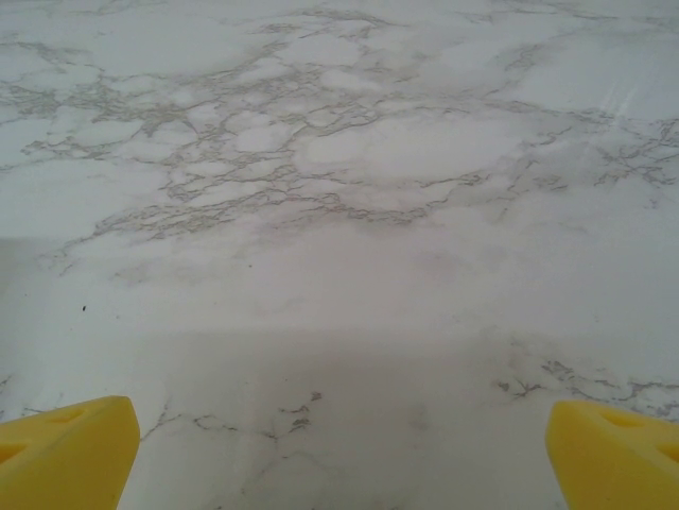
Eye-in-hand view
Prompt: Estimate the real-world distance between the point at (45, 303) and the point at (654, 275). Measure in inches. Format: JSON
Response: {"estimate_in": 10.1}

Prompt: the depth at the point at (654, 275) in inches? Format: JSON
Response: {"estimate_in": 6.8}

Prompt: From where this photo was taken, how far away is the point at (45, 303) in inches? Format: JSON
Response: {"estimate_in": 6.9}

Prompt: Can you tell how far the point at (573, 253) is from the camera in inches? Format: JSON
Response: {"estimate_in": 7.1}

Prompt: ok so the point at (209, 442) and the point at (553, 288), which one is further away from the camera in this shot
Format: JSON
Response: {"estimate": "point at (553, 288)"}

